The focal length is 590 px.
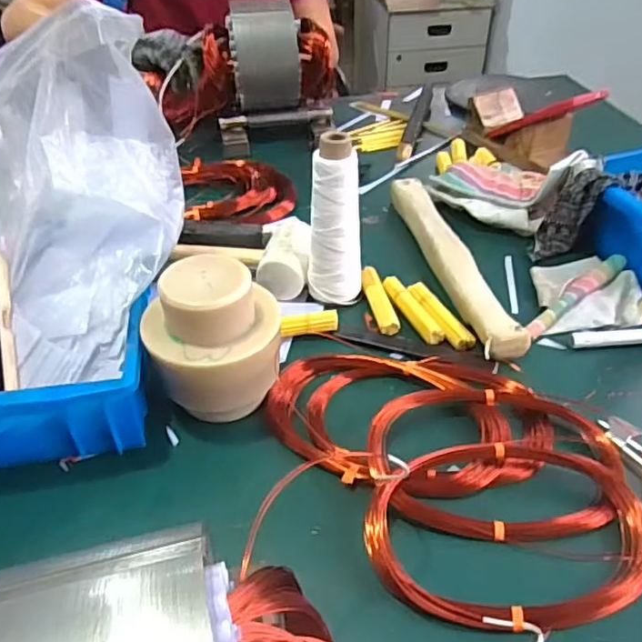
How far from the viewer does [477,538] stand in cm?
42.2

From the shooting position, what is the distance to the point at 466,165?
0.837m

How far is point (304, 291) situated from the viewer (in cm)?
64.6

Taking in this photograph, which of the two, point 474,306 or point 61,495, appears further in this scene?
point 474,306

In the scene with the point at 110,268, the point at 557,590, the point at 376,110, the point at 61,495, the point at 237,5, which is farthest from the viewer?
the point at 376,110

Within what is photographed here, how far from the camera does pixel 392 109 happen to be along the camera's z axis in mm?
1078

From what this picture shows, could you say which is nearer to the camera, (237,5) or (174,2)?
(237,5)

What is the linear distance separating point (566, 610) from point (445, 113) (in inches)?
35.60

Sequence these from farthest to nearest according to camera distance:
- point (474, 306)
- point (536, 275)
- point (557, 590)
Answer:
point (536, 275) > point (474, 306) > point (557, 590)

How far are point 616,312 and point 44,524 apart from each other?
57.3 cm

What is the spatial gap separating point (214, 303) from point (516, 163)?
0.607m

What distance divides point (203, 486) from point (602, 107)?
96.6 centimetres

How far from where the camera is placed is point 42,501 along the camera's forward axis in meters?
0.458

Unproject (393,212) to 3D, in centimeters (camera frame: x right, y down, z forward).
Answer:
(9.7, -14.4, 80.3)

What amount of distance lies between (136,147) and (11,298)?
0.561 feet

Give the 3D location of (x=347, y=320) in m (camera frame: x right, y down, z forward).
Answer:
(0.028, 0.001, 0.617)

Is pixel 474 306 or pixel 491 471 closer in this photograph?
pixel 491 471

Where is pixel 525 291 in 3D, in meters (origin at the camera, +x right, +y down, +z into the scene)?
(0.229, -0.032, 0.659)

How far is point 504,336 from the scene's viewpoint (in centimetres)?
55.1

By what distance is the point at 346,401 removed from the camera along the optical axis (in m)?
0.539

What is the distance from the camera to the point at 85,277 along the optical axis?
1.695ft

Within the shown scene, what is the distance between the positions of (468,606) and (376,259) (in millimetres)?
435

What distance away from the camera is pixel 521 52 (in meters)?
2.349
